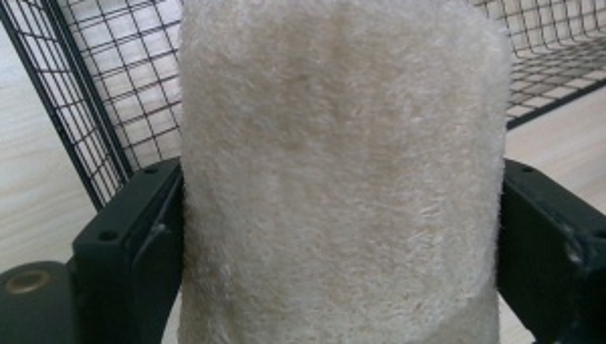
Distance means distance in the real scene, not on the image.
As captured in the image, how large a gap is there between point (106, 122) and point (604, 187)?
36.0 centimetres

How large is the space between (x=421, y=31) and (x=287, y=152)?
0.028 m

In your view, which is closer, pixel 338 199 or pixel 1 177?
pixel 338 199

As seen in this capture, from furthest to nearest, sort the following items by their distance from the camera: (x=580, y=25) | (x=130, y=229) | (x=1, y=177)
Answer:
(x=580, y=25), (x=1, y=177), (x=130, y=229)

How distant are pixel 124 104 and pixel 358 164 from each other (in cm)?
18.3

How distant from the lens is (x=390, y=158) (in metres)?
0.072

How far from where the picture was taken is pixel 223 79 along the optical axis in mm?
71

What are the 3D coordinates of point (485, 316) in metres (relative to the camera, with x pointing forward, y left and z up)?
(0.083, -0.034, -0.027)

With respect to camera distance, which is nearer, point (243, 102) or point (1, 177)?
point (243, 102)

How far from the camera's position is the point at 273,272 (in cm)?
7.5

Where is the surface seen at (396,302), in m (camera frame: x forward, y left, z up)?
(0.074, -0.016, -0.022)

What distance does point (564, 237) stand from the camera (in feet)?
0.233

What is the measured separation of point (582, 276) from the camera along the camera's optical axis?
0.068 metres

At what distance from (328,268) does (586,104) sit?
0.328 m

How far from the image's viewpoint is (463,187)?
0.076 metres

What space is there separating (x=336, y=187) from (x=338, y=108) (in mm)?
13

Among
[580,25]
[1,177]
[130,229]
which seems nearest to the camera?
[130,229]

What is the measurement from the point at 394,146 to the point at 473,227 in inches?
0.86

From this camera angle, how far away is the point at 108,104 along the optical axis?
21.8 cm

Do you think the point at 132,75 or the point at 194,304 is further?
the point at 132,75

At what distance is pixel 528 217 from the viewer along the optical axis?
0.080m

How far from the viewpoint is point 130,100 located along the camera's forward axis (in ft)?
0.726

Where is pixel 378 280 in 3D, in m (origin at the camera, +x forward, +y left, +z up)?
(0.074, -0.013, -0.018)
